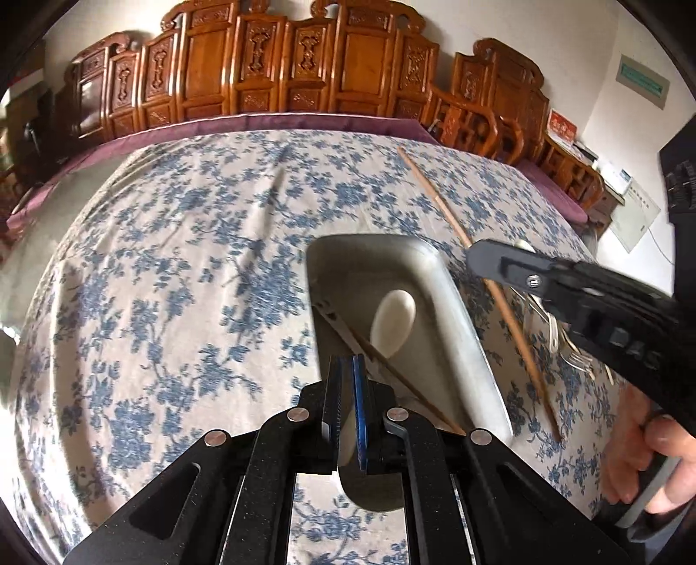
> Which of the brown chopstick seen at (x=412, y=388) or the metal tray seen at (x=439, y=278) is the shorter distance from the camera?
brown chopstick
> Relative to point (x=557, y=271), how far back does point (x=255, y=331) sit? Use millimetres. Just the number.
138
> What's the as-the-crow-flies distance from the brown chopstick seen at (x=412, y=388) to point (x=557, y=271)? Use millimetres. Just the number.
148
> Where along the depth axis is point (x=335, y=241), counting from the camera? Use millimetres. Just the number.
230
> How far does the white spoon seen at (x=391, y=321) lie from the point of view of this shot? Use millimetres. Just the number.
231
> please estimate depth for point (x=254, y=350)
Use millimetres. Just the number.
212
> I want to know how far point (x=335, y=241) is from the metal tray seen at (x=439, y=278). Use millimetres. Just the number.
99
